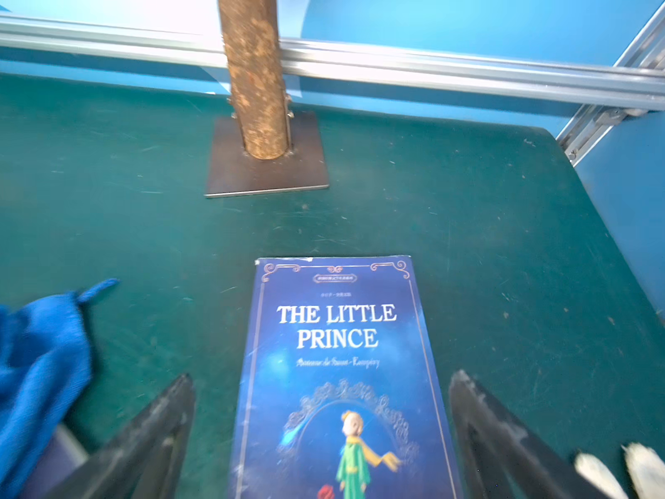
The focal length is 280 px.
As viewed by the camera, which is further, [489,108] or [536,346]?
[489,108]

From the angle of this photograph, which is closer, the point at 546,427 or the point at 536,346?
the point at 546,427

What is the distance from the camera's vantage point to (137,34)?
36.6 centimetres

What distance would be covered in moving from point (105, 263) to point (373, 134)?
37.6 centimetres

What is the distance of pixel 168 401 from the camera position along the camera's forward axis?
76 mm

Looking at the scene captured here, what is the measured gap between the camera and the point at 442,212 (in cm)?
35.1

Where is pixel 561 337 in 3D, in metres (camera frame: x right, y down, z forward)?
(0.211, 0.076, 0.275)

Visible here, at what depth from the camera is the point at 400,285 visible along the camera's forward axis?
0.280 metres

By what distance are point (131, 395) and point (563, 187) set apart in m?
0.533

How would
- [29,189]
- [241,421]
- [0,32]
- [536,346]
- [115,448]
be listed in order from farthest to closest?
[0,32] > [29,189] > [536,346] > [241,421] > [115,448]

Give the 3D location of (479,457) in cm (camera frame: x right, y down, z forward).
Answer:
(4.1, 5.4, 8.2)

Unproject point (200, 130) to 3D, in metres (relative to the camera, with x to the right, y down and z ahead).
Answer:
(-0.198, -0.165, 0.402)

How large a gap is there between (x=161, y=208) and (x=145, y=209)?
1.8 cm

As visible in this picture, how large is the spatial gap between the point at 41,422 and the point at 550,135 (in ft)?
2.226

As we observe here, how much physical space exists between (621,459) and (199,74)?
2.081ft

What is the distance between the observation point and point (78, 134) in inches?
14.98

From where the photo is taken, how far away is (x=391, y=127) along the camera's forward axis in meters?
0.439

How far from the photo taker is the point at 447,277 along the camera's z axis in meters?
0.301

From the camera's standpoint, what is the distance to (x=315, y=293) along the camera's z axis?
0.266 metres

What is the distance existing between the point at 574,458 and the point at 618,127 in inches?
16.45

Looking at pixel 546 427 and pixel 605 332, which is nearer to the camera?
pixel 546 427

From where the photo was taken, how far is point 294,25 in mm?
372

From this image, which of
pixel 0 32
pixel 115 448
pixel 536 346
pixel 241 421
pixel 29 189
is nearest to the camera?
pixel 115 448
